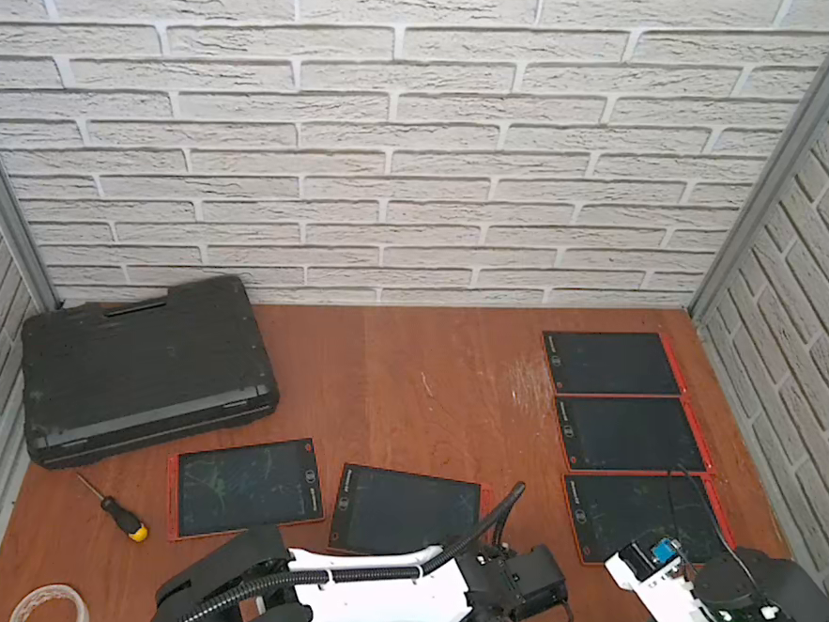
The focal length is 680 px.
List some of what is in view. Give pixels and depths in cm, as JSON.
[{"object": "black screwdriver", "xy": [137, 532], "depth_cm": 93.3}, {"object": "black plastic tool case", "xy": [191, 358], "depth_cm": 108.0}, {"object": "white tape roll", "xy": [36, 595], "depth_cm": 87.9}]
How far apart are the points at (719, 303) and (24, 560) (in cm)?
121.2
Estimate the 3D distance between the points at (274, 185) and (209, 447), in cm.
42.6
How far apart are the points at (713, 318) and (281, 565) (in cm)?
106.2
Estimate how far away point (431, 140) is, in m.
1.020
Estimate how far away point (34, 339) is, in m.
1.100
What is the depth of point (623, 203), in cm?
110.6
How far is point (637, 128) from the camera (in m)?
1.002
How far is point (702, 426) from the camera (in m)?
1.076
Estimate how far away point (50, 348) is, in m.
1.080
